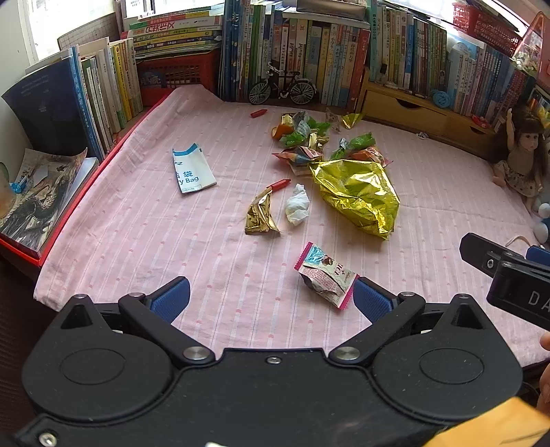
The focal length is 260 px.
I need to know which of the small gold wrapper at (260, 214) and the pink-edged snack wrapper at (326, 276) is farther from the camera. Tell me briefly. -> It's the small gold wrapper.
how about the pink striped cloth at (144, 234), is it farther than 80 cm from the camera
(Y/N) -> N.
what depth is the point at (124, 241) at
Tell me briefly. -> Its depth is about 34.6 cm.
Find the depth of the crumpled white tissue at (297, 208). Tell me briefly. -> Approximately 36.8 cm.
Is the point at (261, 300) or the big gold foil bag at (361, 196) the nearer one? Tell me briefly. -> Going with the point at (261, 300).
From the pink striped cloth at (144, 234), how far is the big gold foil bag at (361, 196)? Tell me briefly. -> Around 34.4 cm, point to point.
